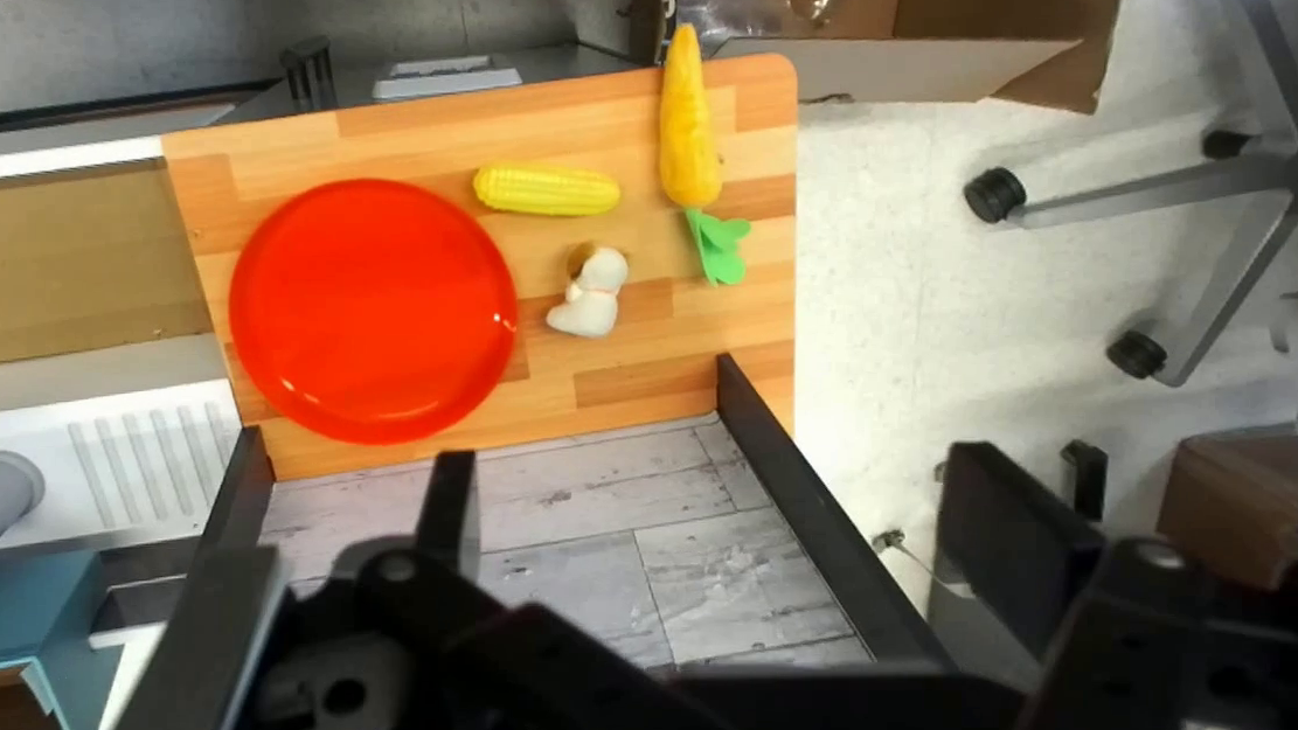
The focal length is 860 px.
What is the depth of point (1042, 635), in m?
0.129
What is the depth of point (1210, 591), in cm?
11.4
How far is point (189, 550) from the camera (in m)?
0.610
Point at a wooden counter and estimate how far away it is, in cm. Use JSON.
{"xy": [639, 370], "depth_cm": 61.1}
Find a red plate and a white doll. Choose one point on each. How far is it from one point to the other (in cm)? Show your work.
Red plate: at (374, 312), depth ≈ 57.1 cm
White doll: at (590, 310), depth ≈ 56.2 cm
Gap across the image ≈ 14.4 cm
Depth gap = 57.1 - 56.2 = 0.9 cm
Straight-line distance = sqrt(gap across the image^2 + depth gap^2) = sqrt(14.4^2 + 0.9^2) = 14.4 cm
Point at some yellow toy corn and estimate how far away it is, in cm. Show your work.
Pixel: (547, 190)
Edge pixels: (472, 183), (621, 196)
Span in pixels = sqrt((621 - 472)^2 + (196 - 183)^2) = 150 px
Real span ≈ 9.3 cm
Depth = focal length * real span / span in pixels = 860 * 9.3 / 150 = 53.3 cm
